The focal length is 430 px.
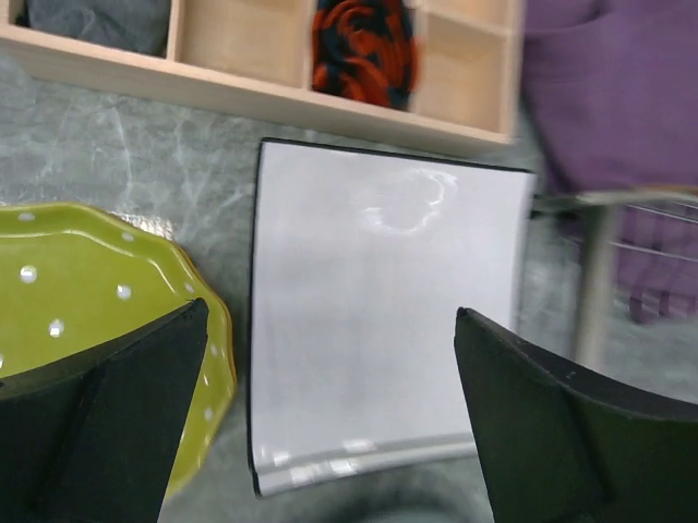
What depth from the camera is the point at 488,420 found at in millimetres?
113

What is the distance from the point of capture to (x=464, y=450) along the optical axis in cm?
34.3

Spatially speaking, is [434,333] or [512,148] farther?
[512,148]

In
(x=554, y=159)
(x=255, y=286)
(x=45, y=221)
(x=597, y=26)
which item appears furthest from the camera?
(x=554, y=159)

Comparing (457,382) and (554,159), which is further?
(554,159)

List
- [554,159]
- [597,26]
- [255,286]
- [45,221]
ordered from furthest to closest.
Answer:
[554,159]
[597,26]
[255,286]
[45,221]

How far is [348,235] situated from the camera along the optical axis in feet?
1.011

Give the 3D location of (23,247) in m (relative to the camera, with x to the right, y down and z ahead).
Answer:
(-0.174, -0.009, 0.227)

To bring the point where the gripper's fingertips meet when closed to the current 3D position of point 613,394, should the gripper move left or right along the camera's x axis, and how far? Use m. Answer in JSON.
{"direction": "right", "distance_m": 0.052}

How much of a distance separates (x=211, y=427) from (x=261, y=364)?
49mm

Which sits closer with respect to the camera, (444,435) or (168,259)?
(168,259)

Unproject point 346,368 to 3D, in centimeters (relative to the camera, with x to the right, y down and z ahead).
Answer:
(-0.1, 7.7, 31.3)

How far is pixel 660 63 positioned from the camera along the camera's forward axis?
1.242 feet

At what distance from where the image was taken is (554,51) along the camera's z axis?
0.322 metres

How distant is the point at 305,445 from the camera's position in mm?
299

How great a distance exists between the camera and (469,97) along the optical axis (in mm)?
337

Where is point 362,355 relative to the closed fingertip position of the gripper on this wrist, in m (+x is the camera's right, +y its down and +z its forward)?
(0.017, 0.050, 0.168)

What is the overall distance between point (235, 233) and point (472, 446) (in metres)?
0.252

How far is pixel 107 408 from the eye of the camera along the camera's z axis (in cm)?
8.9

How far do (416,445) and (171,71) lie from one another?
30.5 centimetres

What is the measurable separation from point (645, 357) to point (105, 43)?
1.760 feet

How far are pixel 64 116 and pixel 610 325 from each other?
1.605 ft

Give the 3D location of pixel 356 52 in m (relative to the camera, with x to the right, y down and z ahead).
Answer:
(0.005, -0.132, 0.264)

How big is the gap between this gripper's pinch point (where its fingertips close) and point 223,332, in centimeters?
13.5

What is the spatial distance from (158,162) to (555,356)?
26.2 cm

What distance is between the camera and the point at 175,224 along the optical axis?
0.281m

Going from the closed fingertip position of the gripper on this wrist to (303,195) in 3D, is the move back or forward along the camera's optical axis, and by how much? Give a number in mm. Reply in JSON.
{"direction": "forward", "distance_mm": 141}
